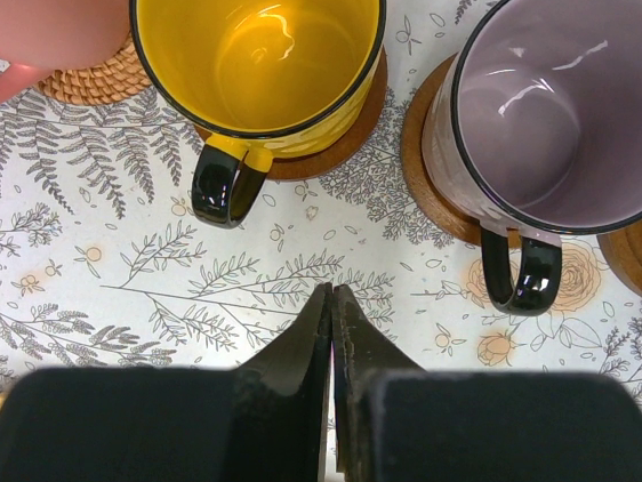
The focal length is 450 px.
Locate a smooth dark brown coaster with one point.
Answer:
(348, 138)

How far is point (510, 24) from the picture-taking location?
0.16 meters

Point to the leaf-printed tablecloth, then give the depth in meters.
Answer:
(103, 280), 0.258 meters

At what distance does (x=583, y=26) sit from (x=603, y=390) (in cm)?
18.3

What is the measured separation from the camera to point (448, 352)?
24.9 cm

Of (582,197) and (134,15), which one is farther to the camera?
(582,197)

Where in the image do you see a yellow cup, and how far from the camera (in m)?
(257, 39), 0.231 m

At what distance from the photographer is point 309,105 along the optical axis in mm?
235

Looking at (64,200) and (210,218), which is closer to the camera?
(210,218)

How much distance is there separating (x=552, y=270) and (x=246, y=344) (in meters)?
0.17

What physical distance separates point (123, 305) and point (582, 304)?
0.26m

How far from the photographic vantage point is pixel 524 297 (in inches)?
6.45

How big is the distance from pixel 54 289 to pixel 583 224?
0.27 metres

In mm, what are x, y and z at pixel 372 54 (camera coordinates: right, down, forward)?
(17, -63, 149)

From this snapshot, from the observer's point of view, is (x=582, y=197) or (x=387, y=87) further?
(x=387, y=87)

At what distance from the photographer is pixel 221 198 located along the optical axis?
16.7 cm

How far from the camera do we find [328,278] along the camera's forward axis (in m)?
0.25

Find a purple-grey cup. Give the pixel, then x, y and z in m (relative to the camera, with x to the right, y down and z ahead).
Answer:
(560, 97), at (0.120, -0.072, 0.218)

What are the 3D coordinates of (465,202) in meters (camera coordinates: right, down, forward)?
(0.062, -0.016, 0.188)

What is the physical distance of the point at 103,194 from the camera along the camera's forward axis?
0.26 metres

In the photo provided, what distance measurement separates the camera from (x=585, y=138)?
0.702ft
